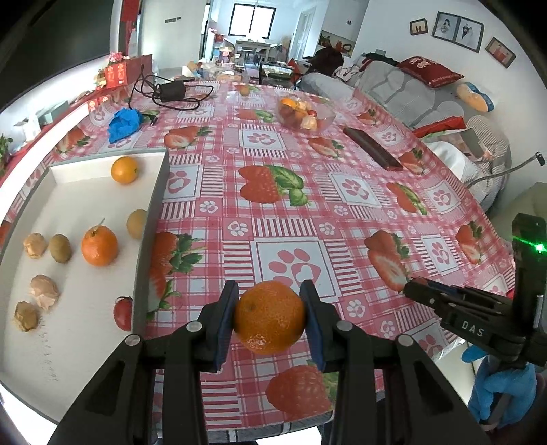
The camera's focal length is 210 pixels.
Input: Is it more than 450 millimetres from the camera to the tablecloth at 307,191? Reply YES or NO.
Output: NO.
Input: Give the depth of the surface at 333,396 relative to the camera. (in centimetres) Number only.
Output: 11.9
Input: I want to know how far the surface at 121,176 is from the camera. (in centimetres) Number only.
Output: 19.6
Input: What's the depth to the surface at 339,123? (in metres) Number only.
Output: 0.486
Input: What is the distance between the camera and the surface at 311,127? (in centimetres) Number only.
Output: 36.2
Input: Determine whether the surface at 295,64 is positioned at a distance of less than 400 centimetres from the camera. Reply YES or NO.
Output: YES.
